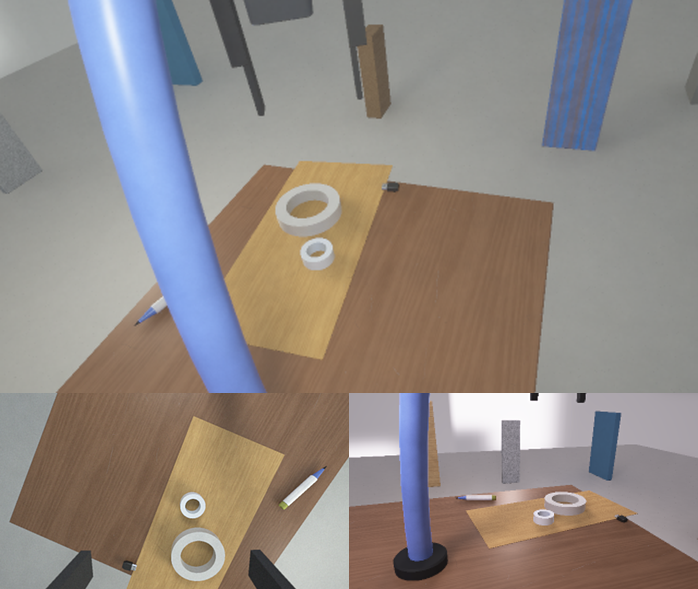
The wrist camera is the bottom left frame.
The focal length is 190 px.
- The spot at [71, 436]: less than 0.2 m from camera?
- no
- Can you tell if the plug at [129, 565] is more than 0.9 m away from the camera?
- no
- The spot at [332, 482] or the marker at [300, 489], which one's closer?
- the marker at [300, 489]
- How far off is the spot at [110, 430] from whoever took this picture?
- 0.377 m
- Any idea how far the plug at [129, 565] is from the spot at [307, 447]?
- 0.449 m
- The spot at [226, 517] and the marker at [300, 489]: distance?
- 0.158 m
